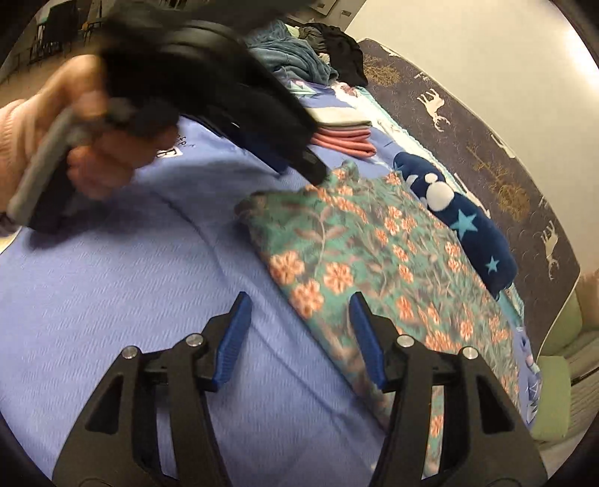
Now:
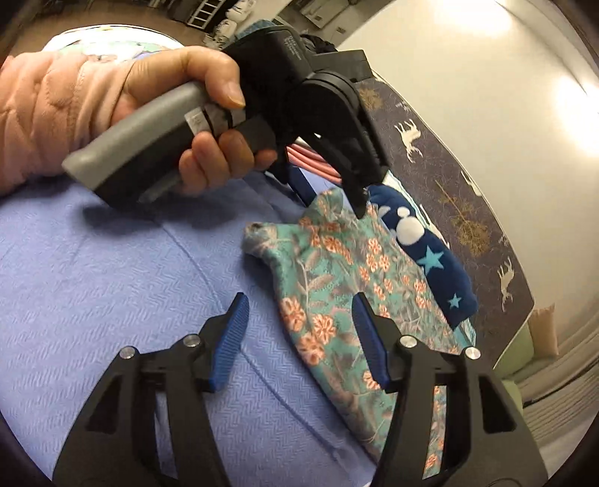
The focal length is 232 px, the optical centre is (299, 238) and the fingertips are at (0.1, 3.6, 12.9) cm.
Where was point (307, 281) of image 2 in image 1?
[324, 229]
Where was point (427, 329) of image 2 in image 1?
[463, 294]
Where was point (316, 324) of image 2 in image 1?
[330, 271]
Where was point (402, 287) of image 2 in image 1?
[425, 251]
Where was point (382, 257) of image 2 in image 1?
[404, 220]
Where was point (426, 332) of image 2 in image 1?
[462, 297]
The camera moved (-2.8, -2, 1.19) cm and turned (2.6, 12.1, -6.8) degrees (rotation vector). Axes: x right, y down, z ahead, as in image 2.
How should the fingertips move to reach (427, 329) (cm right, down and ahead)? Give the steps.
Match in image 1: (463, 294)
Lens distortion: too large to triangulate
Estimated depth ≈ 26.3 cm
Right of the camera ≈ 17.5 cm
Down from the camera ≈ 12.5 cm
Offset = (right, down, depth) - fingertips = (17.5, 12.5, 26.3) - (0.1, 3.6, 12.9) = (17.4, 8.9, 13.4) cm
Between the fingers? no
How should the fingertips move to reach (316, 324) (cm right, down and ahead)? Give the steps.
Match in image 1: (330, 271)
Lens distortion: small
With the camera's turn undone = (330, 271) rotated by (-2.6, -12.1, 6.8) degrees = (276, 282)
Disparity in y = 282 - 324 = -42 px
Pixels from centre = 282 - 238 = 44 px
Depth = (focal length * move down - pixels from centre * move ahead) / disparity = (232 * (-2) - 44 * 1.19) / (-42) = (-464 - 52.36) / (-42) = -516.36 / (-42) = 12.3 cm
Right of the camera ≈ 0.9 cm
Down from the camera ≈ 4.8 cm
Offset = (right, down, depth) - fingertips = (0.9, 4.8, 12.3) - (0.1, 3.6, 12.9) = (0.8, 1.2, -0.6) cm
Between the fingers? yes
